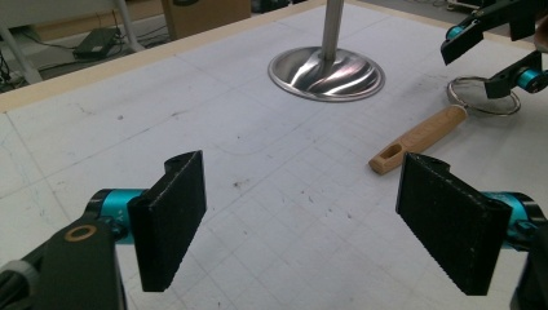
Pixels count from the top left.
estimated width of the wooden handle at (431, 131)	2.0 cm
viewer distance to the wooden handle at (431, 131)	24.8 cm
